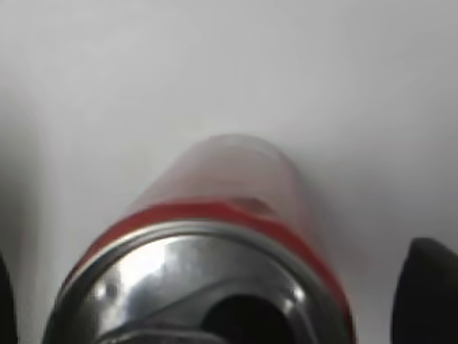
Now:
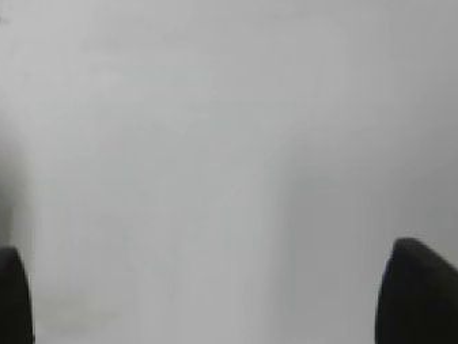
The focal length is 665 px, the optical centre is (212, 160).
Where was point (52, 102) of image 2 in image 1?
[57, 58]
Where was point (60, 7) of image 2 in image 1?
out of view
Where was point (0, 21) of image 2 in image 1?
out of view
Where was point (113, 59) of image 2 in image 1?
out of view
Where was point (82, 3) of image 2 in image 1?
out of view
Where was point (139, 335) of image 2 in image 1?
out of view
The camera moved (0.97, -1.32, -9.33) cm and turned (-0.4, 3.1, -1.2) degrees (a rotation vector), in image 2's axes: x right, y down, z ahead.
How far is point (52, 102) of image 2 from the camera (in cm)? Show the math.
Same point in image 1: (57, 58)
Lens distortion: small
Corrected for the turn = (57, 58) rotated by (0.4, -3.1, 1.2) degrees = (21, 48)
Shift in y = 48 − 102 = -54 px
Pixels from centre = 48 − 160 = -112 px
Depth = (focal length × move down − pixels from centre × move ahead) ÷ shift = (665 × (-1.32) − (-112) × (-9.33)) ÷ (-54) = (-877.8 − 1044.96) ÷ (-54) = -1922.76 ÷ (-54) = 35.6 cm
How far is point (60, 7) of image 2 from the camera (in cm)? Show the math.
Same point in image 1: out of view, so can't triangulate
Depth by eye ≈ 35.4 cm
